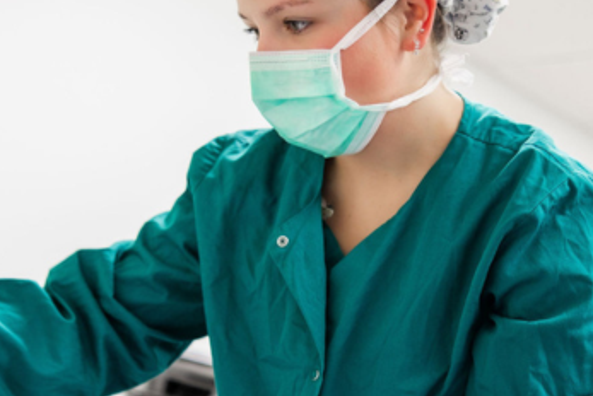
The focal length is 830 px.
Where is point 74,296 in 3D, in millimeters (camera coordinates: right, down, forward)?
(-287, 127, 1061)

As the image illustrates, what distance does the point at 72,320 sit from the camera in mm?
1028

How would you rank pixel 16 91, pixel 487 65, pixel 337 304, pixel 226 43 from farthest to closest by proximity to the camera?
pixel 487 65, pixel 226 43, pixel 16 91, pixel 337 304

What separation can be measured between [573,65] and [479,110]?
2753 millimetres

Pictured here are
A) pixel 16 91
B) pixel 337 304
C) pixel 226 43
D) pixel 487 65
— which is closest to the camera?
pixel 337 304

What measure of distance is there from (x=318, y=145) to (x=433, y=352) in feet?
0.93

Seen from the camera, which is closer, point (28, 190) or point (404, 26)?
point (404, 26)

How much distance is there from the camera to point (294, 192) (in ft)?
3.43

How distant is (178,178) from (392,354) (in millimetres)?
2012

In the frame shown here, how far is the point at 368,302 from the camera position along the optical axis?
950 millimetres

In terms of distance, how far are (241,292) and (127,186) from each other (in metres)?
1.72

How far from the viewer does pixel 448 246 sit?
91 cm

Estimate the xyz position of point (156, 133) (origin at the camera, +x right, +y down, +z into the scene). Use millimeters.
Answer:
(-464, -212, 2732)

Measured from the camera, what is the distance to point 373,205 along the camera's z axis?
102 centimetres

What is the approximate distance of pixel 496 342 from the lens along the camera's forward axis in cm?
83

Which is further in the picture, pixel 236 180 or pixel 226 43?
pixel 226 43

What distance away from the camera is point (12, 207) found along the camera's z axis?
93.4 inches

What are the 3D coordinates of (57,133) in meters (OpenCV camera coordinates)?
(-0.71, -0.19, 2.46)

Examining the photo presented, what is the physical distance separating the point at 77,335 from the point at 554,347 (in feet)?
1.89

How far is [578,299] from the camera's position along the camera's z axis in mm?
831

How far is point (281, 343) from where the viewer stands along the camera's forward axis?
3.15 ft

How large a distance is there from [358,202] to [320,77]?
0.54 ft

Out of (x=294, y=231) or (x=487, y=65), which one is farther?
(x=487, y=65)
